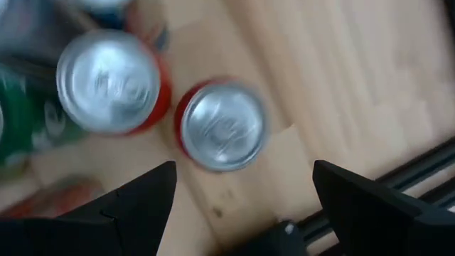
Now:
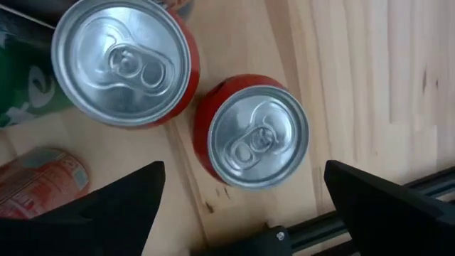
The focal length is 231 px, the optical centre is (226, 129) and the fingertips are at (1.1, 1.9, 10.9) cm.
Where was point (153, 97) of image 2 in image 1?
[135, 106]
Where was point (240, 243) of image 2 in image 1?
[252, 241]
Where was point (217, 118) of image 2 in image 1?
[188, 115]
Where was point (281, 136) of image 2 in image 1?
[245, 121]
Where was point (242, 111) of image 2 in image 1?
[208, 106]
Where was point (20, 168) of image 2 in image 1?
[47, 197]
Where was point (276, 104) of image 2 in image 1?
[235, 96]
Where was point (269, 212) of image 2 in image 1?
[275, 208]
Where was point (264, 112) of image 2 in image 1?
[226, 104]
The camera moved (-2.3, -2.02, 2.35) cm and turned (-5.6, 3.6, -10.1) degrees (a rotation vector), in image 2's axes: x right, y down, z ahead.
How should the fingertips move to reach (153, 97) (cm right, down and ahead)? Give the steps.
In image 1: (135, 106)
Lens distortion: small
Without the rotation = (135, 106) rotated by (5.6, -3.6, 10.1) degrees = (124, 64)
Shift in y = 64 − 97 = -33 px
Pixels from centre = 64 − 129 = -65 px
Depth = (focal length × move down − pixels from centre × move ahead) / shift = (231 × (-2.02) − (-65) × 2.35) / (-33) = (-466.62 − (-152.75)) / (-33) = -313.87 / (-33) = 9.5 cm
Right of the camera = (x − centre x) × depth / focal length = (153 − 226) × 9.5 / 231 = -3.0 cm
Down from the camera = (y − centre y) × depth / focal length = (97 − 129) × 9.5 / 231 = -1.3 cm
From the fingertips = (right, down, depth) − fingertips = (-3.0, -1.3, 9.5) − (1.1, 1.9, 10.9) = (-4.1, -3.2, -1.4) cm
Between the fingers? no
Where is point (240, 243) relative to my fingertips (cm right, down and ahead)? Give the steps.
In image 1: (252, 241)
Lens distortion: small
Without the rotation = (252, 241) rotated by (5.6, -3.6, 10.1) degrees = (219, 216)
Shift in y = 216 − 243 = -27 px
Pixels from centre = 216 − 129 = 87 px
Depth = (focal length × move down − pixels from centre × move ahead) / shift = (231 × (-2.02) − 87 × 2.35) / (-27) = (-466.62 − 204.45) / (-27) = -671.07 / (-27) = 24.9 cm
Right of the camera = (x − centre x) × depth / focal length = (240 − 226) × 24.9 / 231 = 1.5 cm
Down from the camera = (y − centre y) × depth / focal length = (243 − 129) × 24.9 / 231 = 12.3 cm
From the fingertips = (right, down, depth) − fingertips = (1.5, 12.3, 24.9) − (1.1, 1.9, 10.9) = (0.4, 10.4, 14.0) cm
Between the fingers? no
